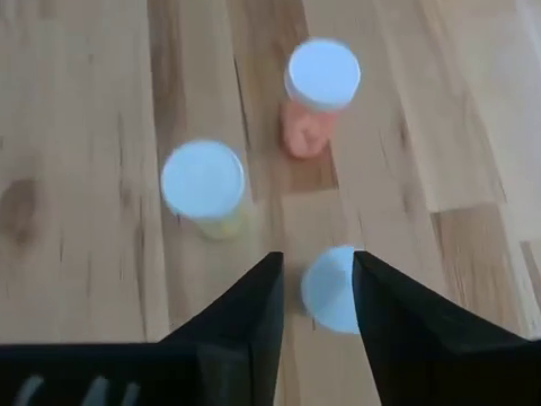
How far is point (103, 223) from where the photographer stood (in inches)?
6.76

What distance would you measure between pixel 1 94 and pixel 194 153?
5.31 inches

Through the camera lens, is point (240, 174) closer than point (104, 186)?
Yes

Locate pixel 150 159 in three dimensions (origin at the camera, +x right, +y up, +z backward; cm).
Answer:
(-5.8, 2.1, -18.0)

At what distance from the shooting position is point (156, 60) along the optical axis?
0.19 m

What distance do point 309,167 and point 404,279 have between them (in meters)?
0.10

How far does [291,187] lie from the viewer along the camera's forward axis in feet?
0.59

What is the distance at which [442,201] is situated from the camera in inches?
7.06

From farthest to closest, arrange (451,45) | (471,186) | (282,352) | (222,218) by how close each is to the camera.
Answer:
(451,45) → (471,186) → (282,352) → (222,218)

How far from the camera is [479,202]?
180 mm

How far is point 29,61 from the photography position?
0.630ft

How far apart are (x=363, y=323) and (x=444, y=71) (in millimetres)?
166

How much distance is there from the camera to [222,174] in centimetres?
11.7

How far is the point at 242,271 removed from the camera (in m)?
0.17

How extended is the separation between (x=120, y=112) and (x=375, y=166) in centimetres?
13.2

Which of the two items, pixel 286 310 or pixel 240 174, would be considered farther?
pixel 286 310

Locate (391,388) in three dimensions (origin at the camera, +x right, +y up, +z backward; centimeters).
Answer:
(2.6, -3.9, -7.5)
